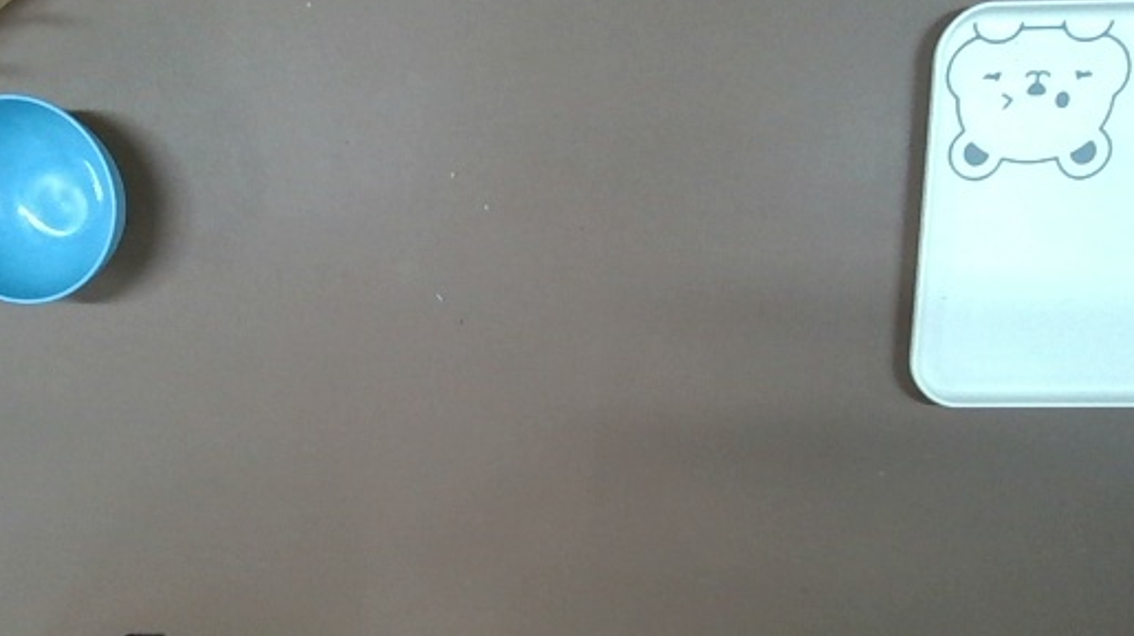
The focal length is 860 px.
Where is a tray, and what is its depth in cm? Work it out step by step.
Position in the image: (1044, 287)
Opposite edges: (1042, 3), (1042, 406)
Apparent size = 406 − 3 = 403 px
True size ≈ 26.9 cm
Depth = focal length × true size ÷ apparent size = 860 × 26.9 ÷ 403 = 57.4 cm
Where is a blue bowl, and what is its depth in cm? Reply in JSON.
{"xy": [20, 188], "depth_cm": 58.9}
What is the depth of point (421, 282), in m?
0.604
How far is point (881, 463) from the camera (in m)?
0.609
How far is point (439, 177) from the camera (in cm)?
59.1
